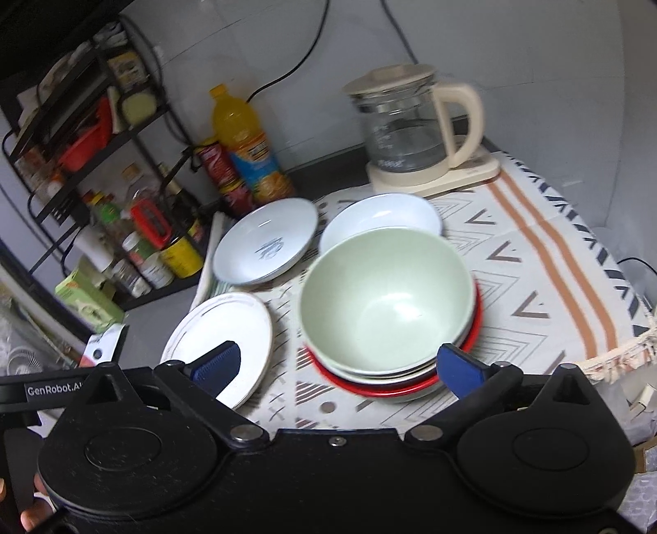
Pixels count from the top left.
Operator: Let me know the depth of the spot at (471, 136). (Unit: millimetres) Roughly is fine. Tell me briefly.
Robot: 402 mm, roughly.
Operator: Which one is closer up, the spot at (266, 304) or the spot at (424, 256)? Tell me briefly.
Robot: The spot at (424, 256) is the nearer one.
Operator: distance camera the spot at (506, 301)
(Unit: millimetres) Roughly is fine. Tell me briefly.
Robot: Around 315 mm.
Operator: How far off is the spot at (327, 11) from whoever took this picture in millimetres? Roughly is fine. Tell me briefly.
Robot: I'd say 391 mm.
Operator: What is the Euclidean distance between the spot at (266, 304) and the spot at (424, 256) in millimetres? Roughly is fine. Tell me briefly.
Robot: Around 251 mm.
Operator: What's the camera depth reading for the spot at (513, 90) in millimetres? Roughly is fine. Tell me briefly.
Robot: I'd say 515 mm.
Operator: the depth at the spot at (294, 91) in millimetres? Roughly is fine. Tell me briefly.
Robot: 519 mm or so.
